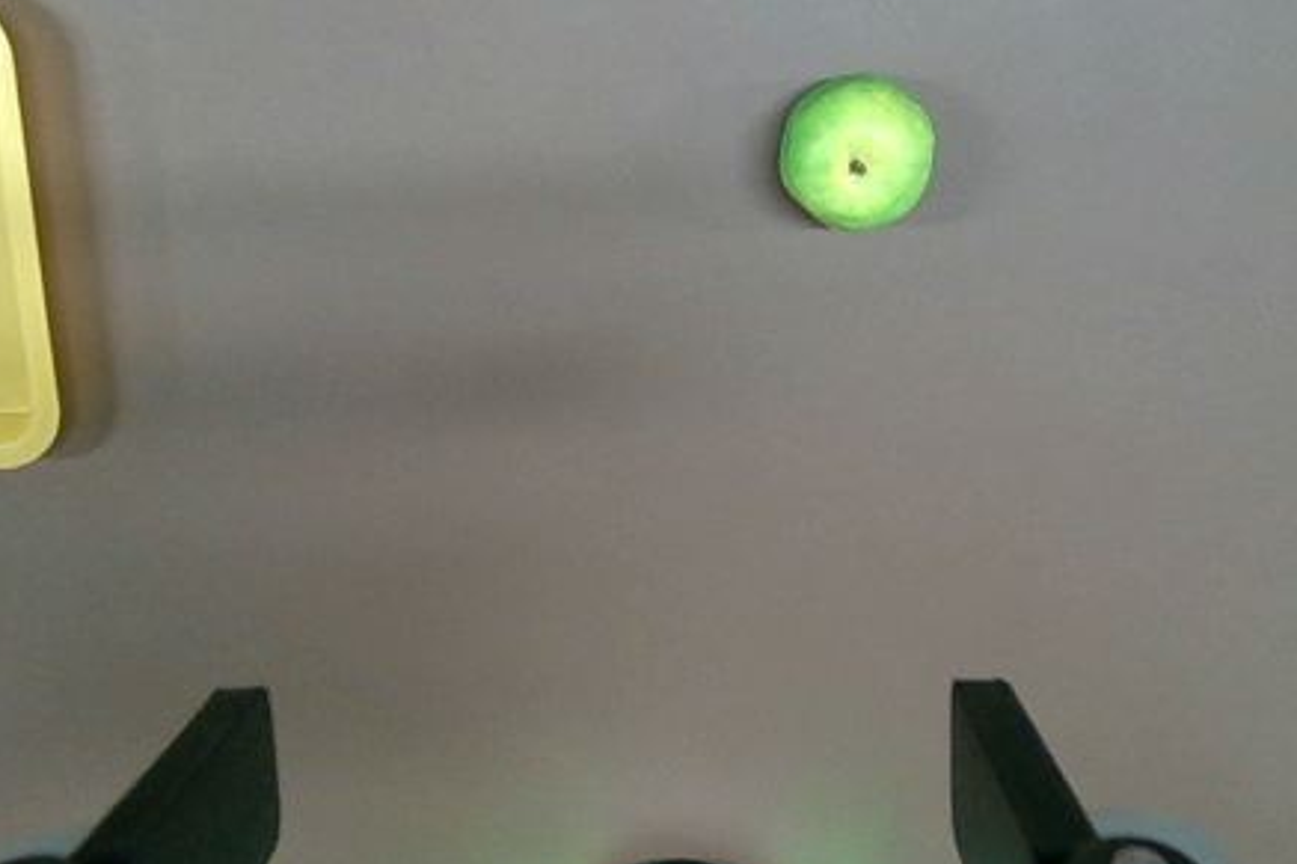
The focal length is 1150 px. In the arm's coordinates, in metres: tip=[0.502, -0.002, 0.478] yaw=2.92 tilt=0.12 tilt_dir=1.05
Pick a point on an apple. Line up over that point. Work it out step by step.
Apple: pixel (856, 135)
Going straight down, the gripper lands at: (691, 196)
Error right in the image ~ 0.082 m
Error up in the image ~ 0.039 m
Image right, in the arm's axes = (cos(yaw), sin(yaw)) = (cos(2.92), sin(2.92)) = (-0.976, 0.220)
Image up, in the arm's axes = (-sin(yaw), cos(yaw)) = (-0.220, -0.976)
Move = error right * image right + error up * image up = 0.082 * (-0.976, 0.220) + 0.039 * (-0.220, -0.976) = (-0.089, -0.020) m
New position = tip + move = (0.502, -0.002) + (-0.089, -0.020) = (0.413, -0.022) m
Length of the move = sqrt((-0.089)**2 + (-0.020)**2) = 0.091 m
Already lined up (within 0.02 m)? 0.091 >= 0.02, so no
